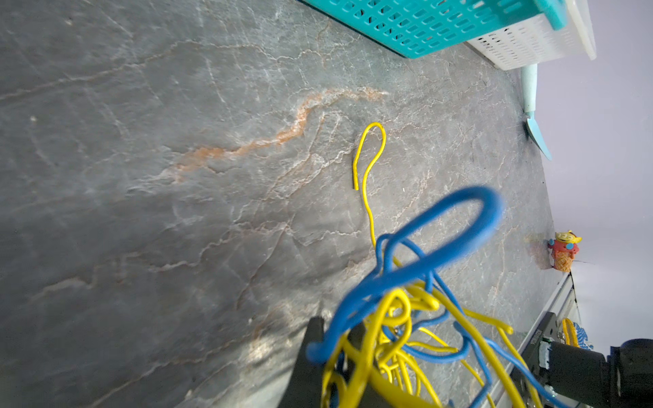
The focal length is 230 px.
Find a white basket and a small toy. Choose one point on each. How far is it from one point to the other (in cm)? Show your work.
White basket: pixel (527, 43), depth ≈ 29.6 cm
Small toy: pixel (563, 245), depth ≈ 43.0 cm
Gap across the image ≈ 32.5 cm
Depth gap = 43.0 - 29.6 = 13.4 cm
Total distance = √(gap across the image² + depth gap²) = √(32.5² + 13.4²) = 35.2 cm
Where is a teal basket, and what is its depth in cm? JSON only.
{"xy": [416, 27], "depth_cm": 17.6}
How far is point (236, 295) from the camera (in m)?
0.114
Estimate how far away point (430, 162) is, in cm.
23.1
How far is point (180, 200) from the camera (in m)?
0.105
